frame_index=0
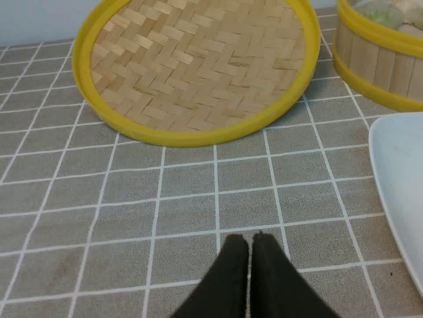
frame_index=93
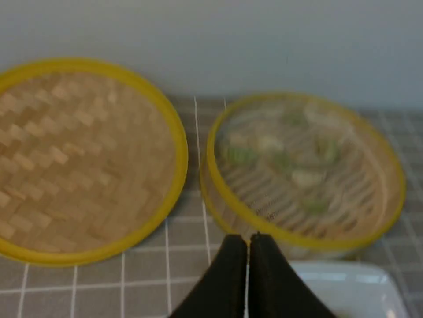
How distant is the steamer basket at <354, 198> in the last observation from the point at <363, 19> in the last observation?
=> 10 inches
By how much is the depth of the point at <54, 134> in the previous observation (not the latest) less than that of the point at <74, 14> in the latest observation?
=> 4 inches
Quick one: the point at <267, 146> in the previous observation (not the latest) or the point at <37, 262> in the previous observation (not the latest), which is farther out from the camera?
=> The point at <267, 146> in the previous observation (not the latest)
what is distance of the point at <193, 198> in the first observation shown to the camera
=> 13 inches
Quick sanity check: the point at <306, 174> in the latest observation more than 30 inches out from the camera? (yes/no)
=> No
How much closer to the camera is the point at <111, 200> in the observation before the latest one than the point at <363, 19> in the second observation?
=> 8 inches
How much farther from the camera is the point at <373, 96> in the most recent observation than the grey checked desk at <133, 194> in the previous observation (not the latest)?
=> 14 inches
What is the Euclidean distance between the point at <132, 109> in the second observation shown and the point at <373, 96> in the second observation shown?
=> 17 inches
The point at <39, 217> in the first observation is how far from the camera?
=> 13 inches
